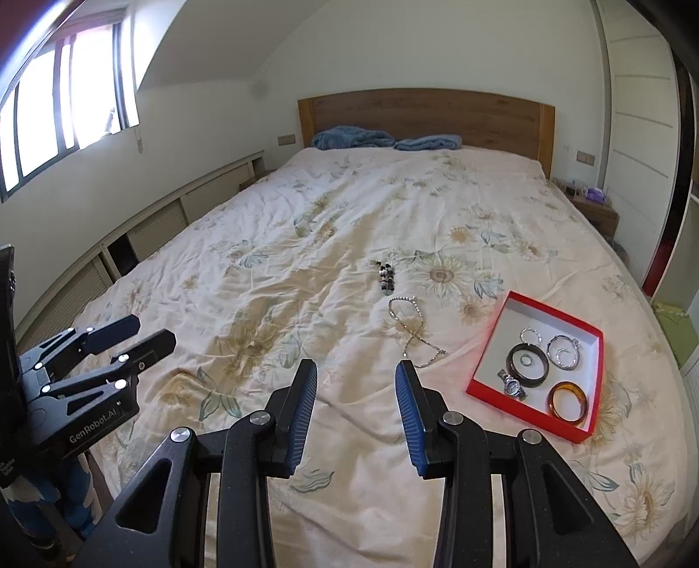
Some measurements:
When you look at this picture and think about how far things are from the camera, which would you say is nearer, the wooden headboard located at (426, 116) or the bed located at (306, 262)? the bed
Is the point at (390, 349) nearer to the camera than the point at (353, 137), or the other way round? the point at (390, 349)
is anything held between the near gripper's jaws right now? No, nothing
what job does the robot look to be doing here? It seems to be tidying jewelry on a bed, probably putting it into a box.
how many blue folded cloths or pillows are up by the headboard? Two
